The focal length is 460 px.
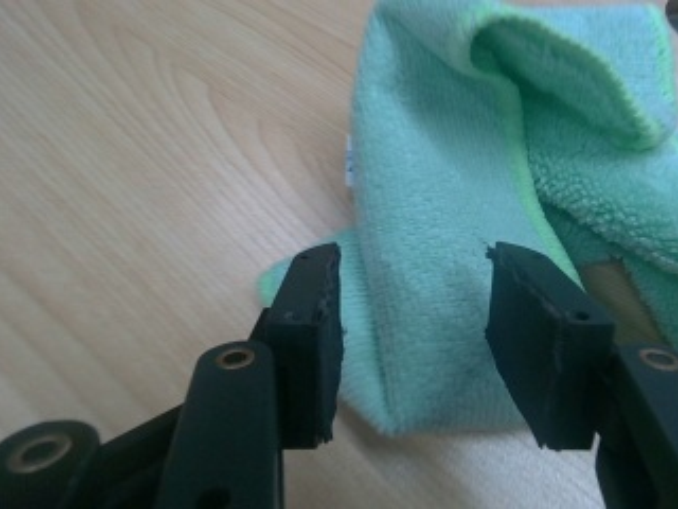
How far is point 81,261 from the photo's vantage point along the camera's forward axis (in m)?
0.17

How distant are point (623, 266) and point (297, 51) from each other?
0.529 ft

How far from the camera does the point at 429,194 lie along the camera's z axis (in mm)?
129

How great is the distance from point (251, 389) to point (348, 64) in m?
0.17

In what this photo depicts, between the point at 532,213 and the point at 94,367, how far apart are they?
145 mm

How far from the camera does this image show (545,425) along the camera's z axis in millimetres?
74

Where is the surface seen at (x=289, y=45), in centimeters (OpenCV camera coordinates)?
(-2.2, -9.5, 21.2)

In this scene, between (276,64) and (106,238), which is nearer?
(106,238)

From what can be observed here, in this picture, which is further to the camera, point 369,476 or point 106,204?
point 106,204

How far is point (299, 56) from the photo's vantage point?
208mm

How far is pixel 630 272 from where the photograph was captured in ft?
0.47

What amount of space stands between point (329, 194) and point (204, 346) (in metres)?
0.07

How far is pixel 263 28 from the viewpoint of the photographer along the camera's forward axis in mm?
218

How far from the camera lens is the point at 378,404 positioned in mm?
108

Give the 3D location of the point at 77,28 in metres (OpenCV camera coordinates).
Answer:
(-0.121, -0.105, 0.223)

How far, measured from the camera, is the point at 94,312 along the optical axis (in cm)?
15.9

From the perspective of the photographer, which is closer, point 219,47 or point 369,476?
point 369,476
